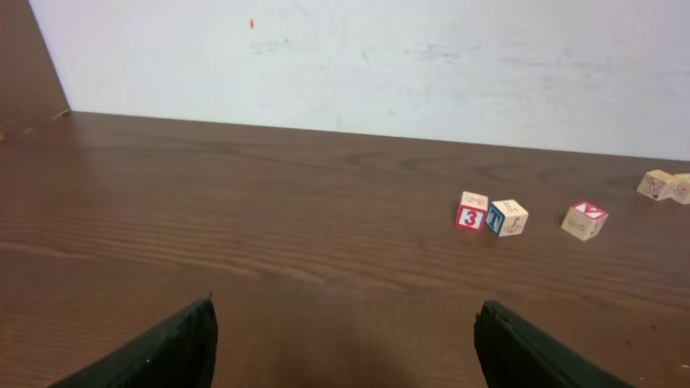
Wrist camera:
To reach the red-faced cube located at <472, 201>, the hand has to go right.
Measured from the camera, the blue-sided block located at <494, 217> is 0.390 metres away.
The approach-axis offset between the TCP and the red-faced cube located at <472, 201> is 0.281 metres.
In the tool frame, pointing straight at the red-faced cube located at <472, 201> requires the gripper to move down.
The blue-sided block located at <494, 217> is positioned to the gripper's right.
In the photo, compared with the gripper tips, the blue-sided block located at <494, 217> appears higher.
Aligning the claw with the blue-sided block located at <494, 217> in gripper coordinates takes 0.164 metres right and 0.122 metres down.
